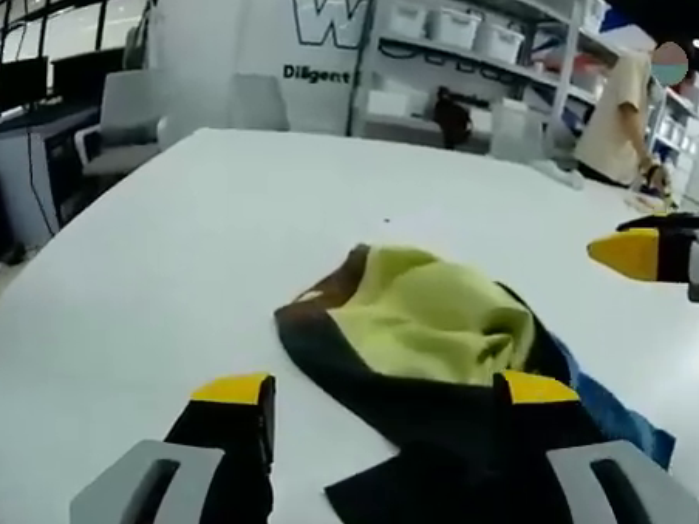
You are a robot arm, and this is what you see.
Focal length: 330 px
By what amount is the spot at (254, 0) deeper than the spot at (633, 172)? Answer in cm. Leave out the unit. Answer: 74.4
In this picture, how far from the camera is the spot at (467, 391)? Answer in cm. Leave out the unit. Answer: 18.8
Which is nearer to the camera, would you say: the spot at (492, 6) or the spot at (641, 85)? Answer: spot at (641, 85)
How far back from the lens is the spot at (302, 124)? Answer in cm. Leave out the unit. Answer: 243.0
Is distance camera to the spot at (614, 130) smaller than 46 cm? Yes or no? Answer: No
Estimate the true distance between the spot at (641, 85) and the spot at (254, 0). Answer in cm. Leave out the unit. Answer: 256.5
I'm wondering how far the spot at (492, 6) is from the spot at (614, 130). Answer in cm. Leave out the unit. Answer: 175.7
